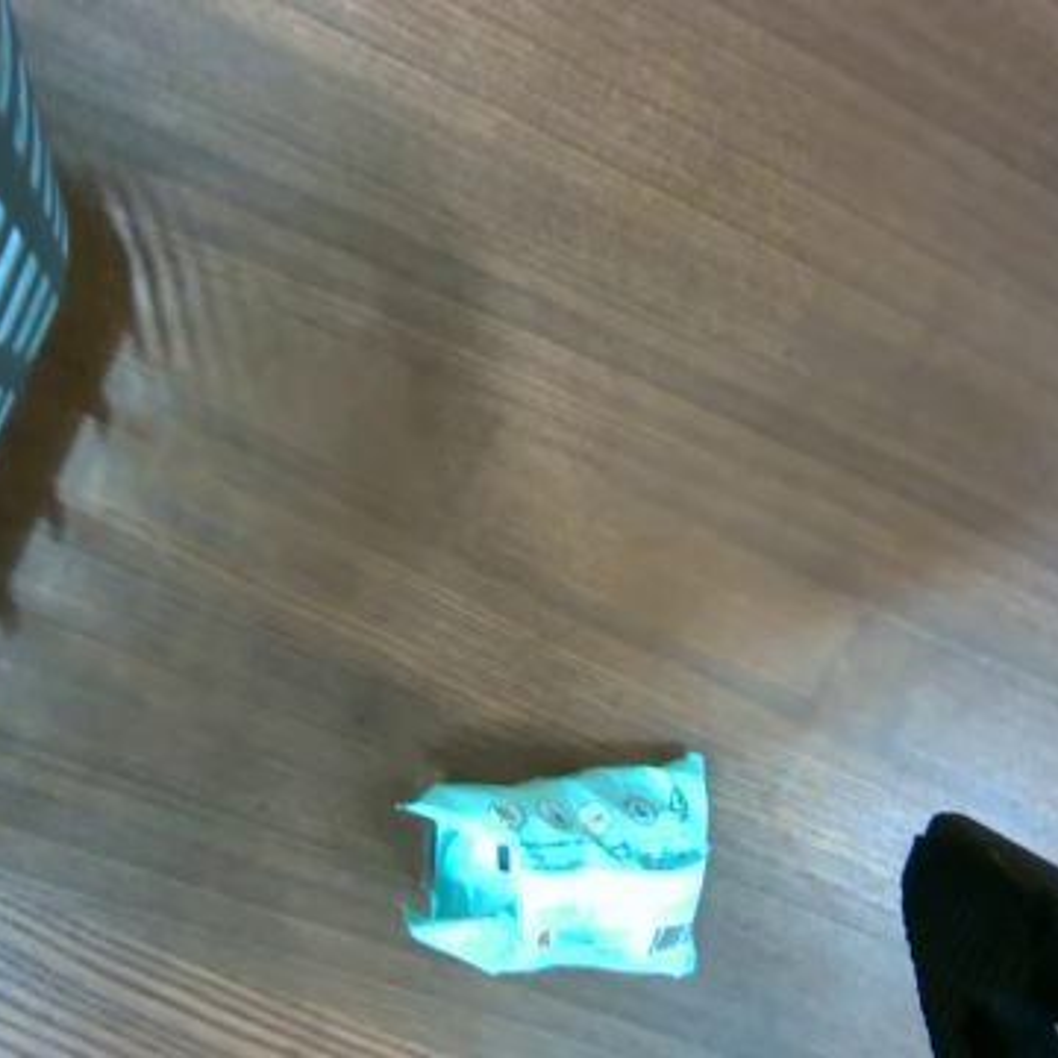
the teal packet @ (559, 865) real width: 63 mm.
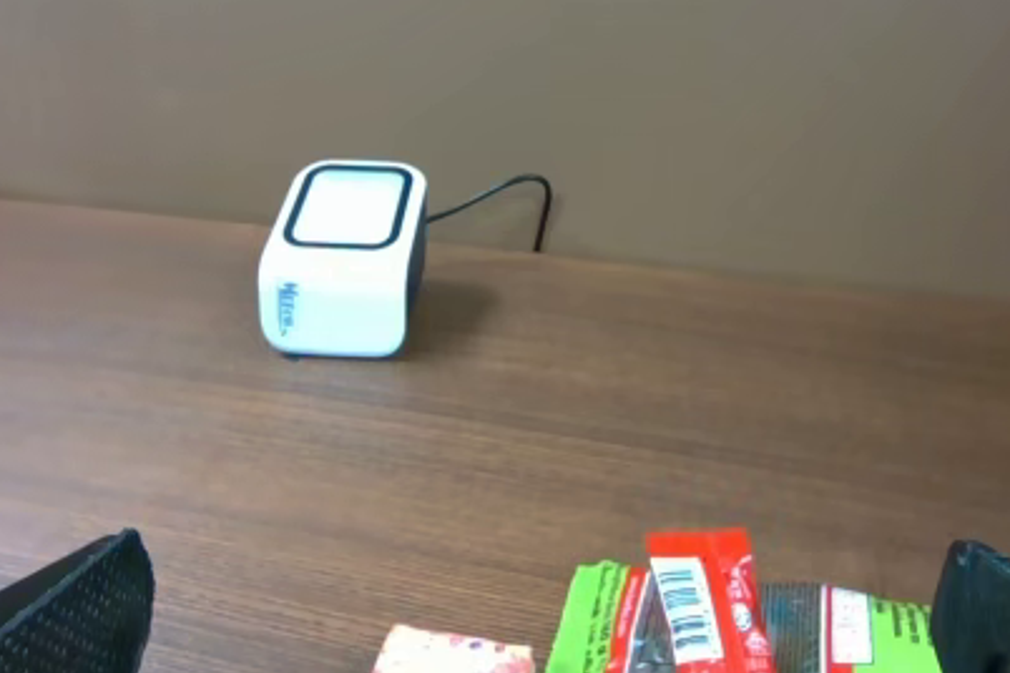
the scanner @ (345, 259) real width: 96 mm.
